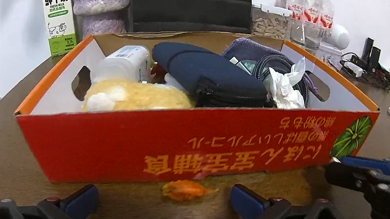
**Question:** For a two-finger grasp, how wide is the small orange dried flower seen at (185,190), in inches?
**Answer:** around 0.6 in

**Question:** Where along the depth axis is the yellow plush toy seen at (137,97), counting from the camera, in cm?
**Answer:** around 15.9 cm

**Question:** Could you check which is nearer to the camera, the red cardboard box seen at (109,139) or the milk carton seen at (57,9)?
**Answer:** the red cardboard box

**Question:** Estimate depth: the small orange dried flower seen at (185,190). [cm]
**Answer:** around 15.0 cm

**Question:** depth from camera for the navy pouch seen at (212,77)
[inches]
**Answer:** around 5.7 in

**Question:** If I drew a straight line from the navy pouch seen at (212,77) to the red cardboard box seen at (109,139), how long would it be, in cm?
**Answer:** around 8.2 cm

